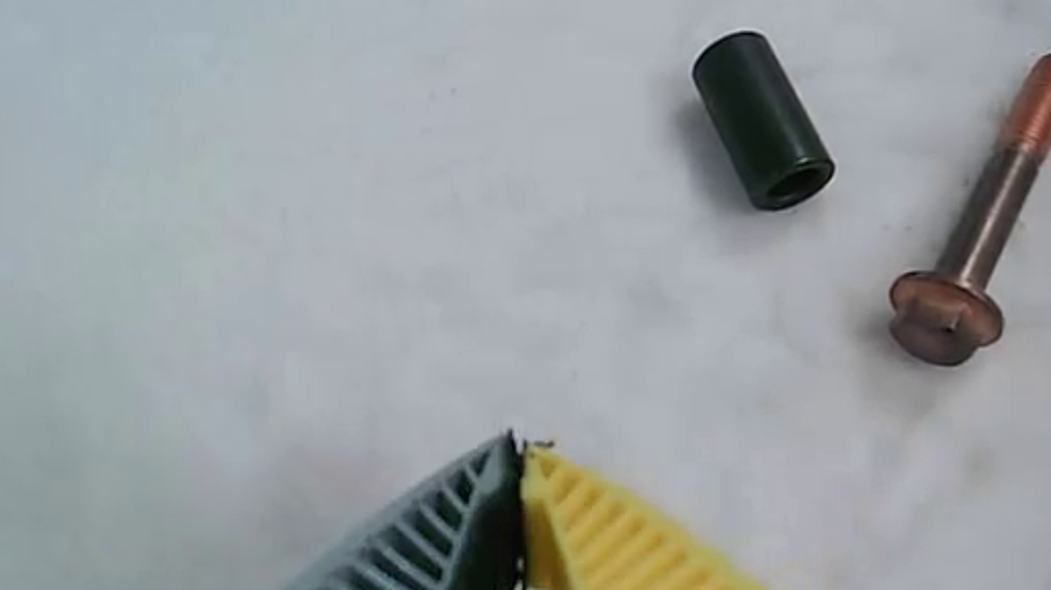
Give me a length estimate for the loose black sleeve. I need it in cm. 3.8 centimeters
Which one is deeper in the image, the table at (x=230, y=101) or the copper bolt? the table
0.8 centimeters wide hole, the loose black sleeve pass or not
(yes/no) no
